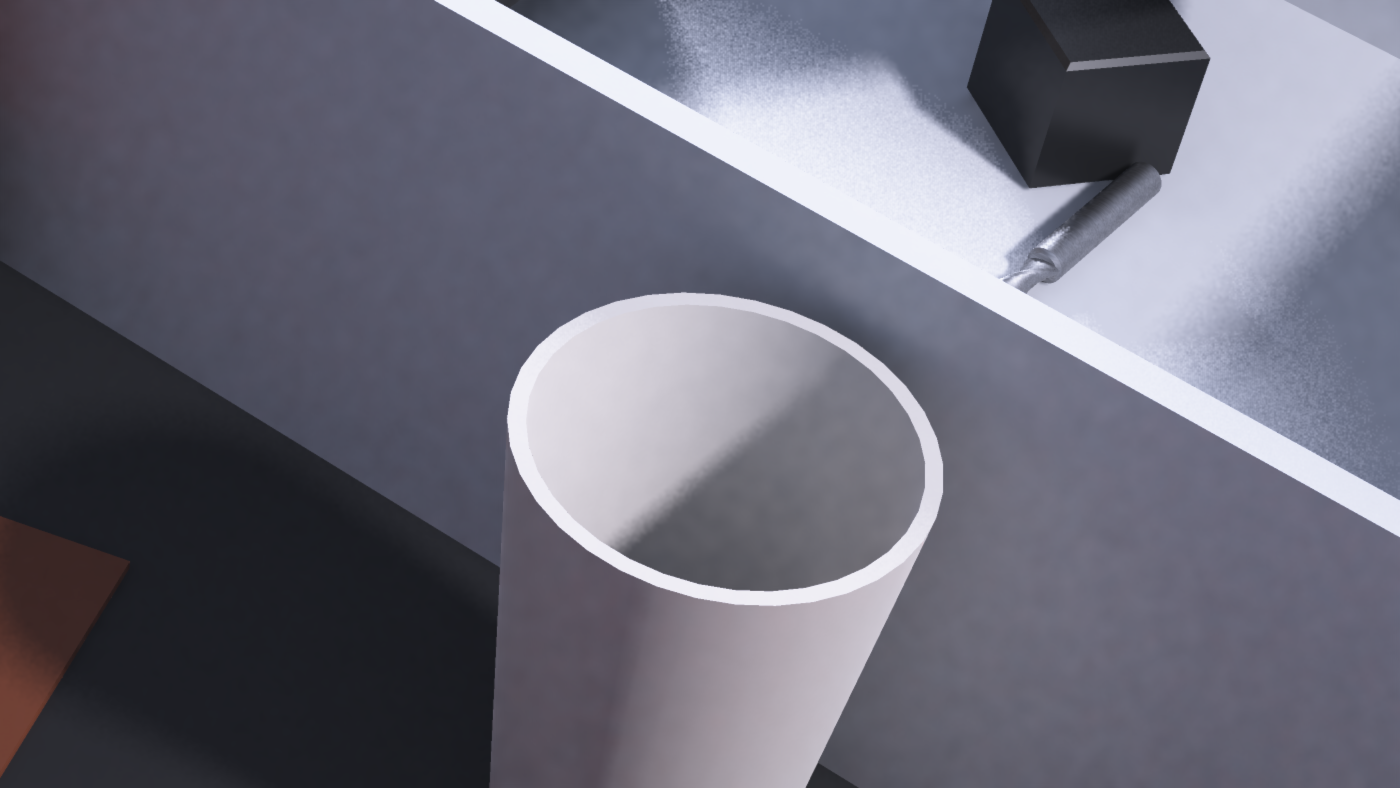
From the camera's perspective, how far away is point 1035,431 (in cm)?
56.4

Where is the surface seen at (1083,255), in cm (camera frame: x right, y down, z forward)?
(8.5, -3.1, 75.1)

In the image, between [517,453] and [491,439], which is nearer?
[517,453]

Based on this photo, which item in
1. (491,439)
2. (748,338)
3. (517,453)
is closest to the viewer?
(517,453)

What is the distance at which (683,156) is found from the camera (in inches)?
22.70

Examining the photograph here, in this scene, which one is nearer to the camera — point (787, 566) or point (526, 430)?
point (526, 430)

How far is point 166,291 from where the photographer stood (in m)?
0.674

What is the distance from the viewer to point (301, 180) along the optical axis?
634mm

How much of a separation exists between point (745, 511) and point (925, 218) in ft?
0.594

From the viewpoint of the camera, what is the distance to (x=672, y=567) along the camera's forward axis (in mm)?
603

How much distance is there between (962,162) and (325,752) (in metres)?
0.235

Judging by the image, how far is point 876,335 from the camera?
573 millimetres

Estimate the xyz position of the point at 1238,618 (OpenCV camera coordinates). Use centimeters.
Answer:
(9.0, 3.7, 56.1)

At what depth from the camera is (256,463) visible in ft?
2.196

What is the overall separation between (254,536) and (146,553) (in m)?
0.021

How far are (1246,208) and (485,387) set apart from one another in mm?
226

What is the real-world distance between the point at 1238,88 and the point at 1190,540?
28.0cm

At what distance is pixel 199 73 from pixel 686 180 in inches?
4.32

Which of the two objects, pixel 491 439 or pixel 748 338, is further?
pixel 491 439

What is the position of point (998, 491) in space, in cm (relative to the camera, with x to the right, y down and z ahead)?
(5.1, 1.7, 57.6)

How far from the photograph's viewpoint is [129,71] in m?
0.645

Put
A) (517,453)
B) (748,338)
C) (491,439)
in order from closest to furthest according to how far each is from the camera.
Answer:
(517,453)
(748,338)
(491,439)

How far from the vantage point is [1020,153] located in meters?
0.772
